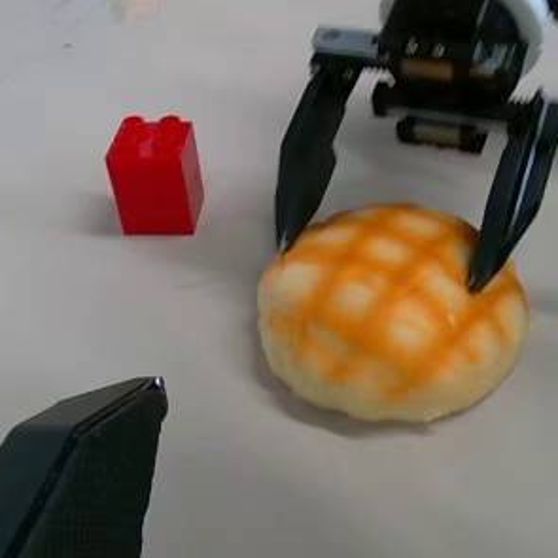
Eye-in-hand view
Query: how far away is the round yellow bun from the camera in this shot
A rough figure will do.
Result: It's 227 mm away.
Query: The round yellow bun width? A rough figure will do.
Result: Somewhere near 90 mm.
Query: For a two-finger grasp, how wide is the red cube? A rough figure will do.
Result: My estimate is 35 mm.
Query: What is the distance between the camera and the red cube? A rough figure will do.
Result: Somewhere near 290 mm.
